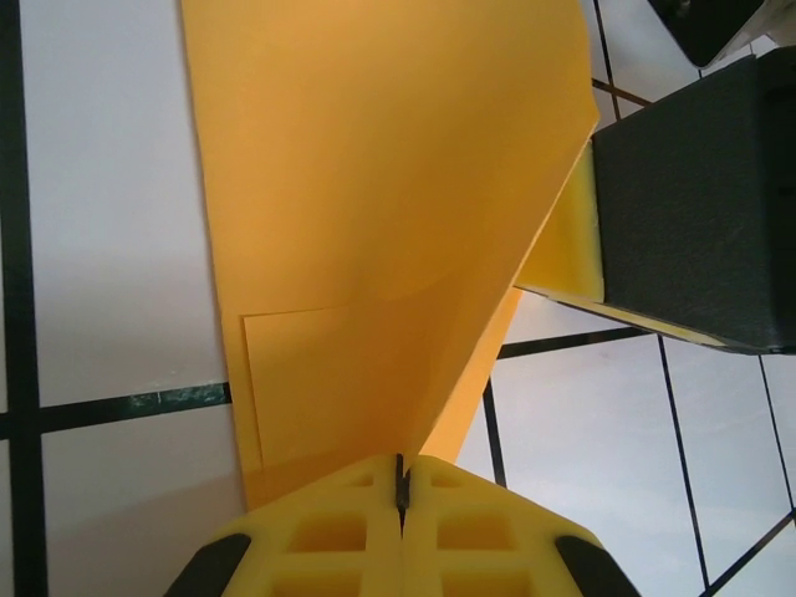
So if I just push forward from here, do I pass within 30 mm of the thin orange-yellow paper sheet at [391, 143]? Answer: no
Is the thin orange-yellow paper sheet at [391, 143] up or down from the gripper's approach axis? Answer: up
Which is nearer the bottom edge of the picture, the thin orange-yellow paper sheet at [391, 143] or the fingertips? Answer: the fingertips
